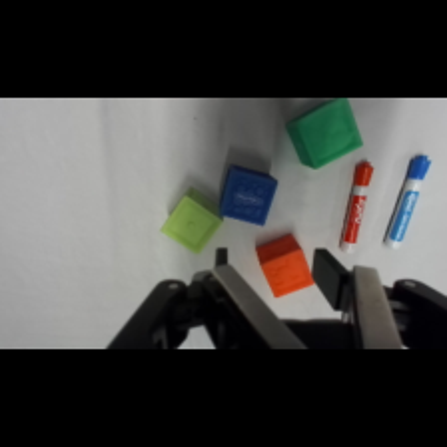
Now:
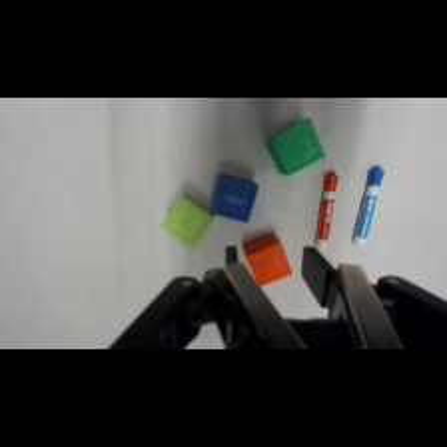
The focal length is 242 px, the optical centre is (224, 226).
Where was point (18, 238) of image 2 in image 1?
[3, 240]
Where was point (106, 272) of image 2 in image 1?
[102, 277]
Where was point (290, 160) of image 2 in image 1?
[317, 150]
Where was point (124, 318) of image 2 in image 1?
[124, 325]
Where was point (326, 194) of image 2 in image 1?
[356, 189]
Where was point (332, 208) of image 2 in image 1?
[363, 206]
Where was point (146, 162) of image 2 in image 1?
[142, 152]
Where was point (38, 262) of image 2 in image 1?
[27, 266]
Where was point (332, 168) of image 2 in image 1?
[366, 158]
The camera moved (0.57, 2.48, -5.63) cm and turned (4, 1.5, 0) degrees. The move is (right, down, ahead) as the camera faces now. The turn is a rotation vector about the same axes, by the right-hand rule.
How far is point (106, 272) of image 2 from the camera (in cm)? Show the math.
Same point in image 1: (102, 277)
Lens distortion: small
Without the rotation = (102, 277) rotated by (-4, -1.5, 0) degrees = (92, 296)
Parallax in y = 296 - 272 = 24 px
Pixels from centre = 296 - 226 = 70 px
Depth = (focal length * move down - pixels from centre * move ahead) / parallax = (242 * 2.48 - 70 * (-5.63)) / 24 = (600.16 - (-394.1)) / 24 = 994.26 / 24 = 41.4 cm
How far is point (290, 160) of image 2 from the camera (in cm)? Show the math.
Same point in image 1: (317, 150)
Lens distortion: small
Without the rotation = (317, 150) rotated by (-4, -1.5, 0) degrees = (308, 169)
Parallax in x = 308 - 290 = 18 px
Pixels from centre = 308 - 224 = 84 px
Depth = (focal length * move right - pixels from centre * move ahead) / parallax = (242 * 0.57 - 84 * (-5.63)) / 18 = (137.94 - (-472.92)) / 18 = 610.86 / 18 = 33.9 cm
